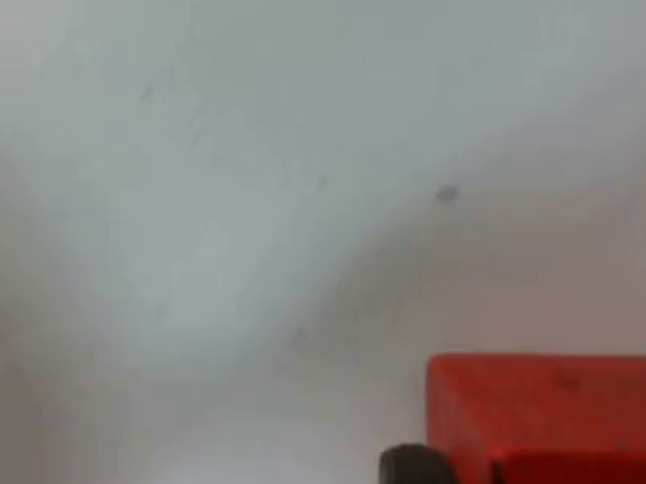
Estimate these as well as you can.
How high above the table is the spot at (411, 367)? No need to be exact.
Its height is 0 centimetres.

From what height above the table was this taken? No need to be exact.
The camera is at 14 centimetres.

